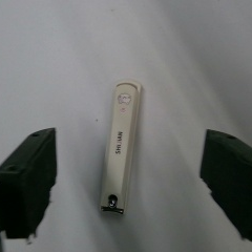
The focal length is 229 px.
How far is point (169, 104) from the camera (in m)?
0.127
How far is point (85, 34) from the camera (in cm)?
14.4
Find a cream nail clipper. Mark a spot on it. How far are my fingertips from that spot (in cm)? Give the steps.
Where the fingertips would meet: pixel (124, 143), depth ≈ 11.2 cm
Cream nail clipper: pixel (123, 147), depth ≈ 11.3 cm
Forward = object depth − fingertip depth = 11.3 − 11.2 = 0.1 cm
Right of the fingertips ≈ -0.1 cm
Down from the fingertips ≈ 0.2 cm
Distance = √(forward² + right² + down²) = √(0.1² + (-0.1)² + 0.2²) = 0.2 cm
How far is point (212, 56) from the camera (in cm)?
13.0
